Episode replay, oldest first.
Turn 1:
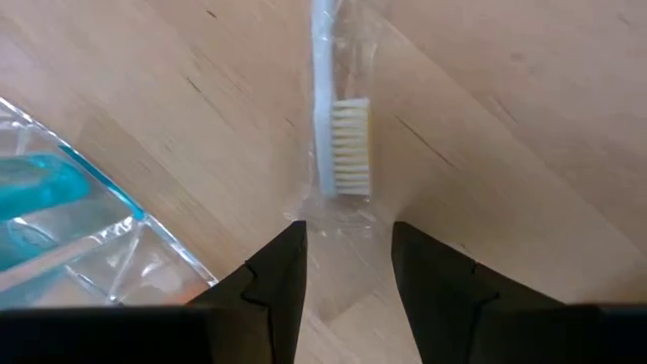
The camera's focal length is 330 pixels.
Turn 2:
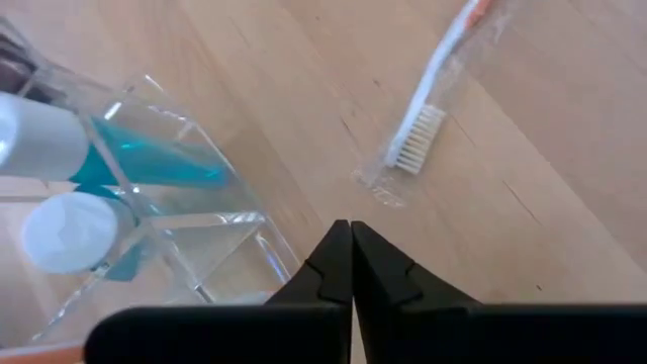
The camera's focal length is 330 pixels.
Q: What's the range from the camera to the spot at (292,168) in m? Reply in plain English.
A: Approximately 0.160 meters.
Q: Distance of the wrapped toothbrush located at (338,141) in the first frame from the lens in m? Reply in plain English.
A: That's 0.100 meters.
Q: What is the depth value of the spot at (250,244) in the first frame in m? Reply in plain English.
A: 0.121 meters or so.
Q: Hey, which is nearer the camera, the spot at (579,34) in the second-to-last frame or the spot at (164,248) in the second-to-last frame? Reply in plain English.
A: The nearer one is the spot at (579,34) in the second-to-last frame.
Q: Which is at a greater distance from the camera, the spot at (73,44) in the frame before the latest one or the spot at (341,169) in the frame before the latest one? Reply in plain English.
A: The spot at (73,44) in the frame before the latest one is more distant.
